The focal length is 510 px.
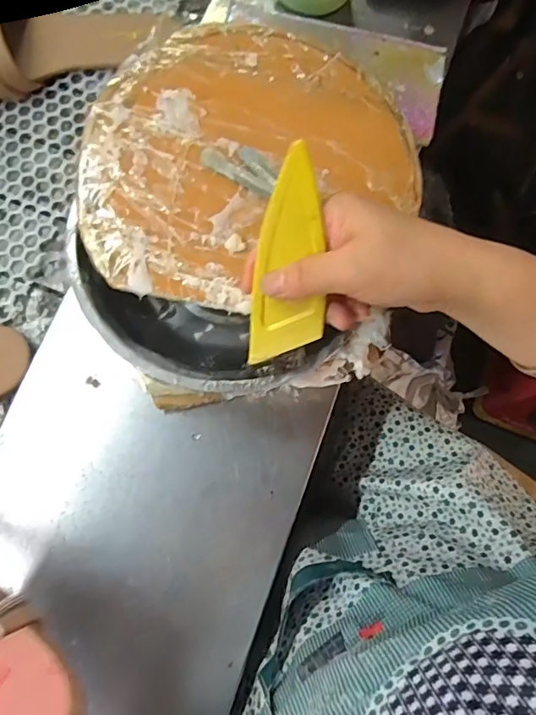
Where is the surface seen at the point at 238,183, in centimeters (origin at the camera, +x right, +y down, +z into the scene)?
(-2.1, -12.8, 37.2)

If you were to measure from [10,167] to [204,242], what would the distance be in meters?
0.255

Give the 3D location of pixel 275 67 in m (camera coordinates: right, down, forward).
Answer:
(0.006, -0.226, 0.394)

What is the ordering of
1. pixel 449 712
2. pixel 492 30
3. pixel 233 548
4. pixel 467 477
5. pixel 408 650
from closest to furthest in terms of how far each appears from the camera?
pixel 449 712, pixel 408 650, pixel 233 548, pixel 467 477, pixel 492 30

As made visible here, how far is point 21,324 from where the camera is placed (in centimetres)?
45.1

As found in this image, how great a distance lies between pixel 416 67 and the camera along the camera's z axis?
0.489 m

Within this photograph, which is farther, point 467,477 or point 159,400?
point 467,477

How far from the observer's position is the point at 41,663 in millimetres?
273

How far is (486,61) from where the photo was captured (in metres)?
1.268

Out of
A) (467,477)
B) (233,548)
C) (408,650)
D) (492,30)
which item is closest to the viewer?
(408,650)

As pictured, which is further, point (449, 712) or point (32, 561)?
point (32, 561)

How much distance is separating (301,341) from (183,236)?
119 millimetres

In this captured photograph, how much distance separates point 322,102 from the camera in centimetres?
39.2

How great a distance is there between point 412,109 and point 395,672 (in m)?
0.447

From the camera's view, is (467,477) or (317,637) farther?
(467,477)

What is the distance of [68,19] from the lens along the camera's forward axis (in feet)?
1.698

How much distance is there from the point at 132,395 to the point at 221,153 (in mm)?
201

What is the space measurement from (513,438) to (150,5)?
111.6 cm

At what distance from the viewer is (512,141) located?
1.175 metres

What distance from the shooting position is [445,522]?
1.438ft

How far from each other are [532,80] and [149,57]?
4.066 ft

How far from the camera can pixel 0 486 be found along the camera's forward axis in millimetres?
392

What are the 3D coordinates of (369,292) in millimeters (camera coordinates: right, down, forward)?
(55, -36, 276)
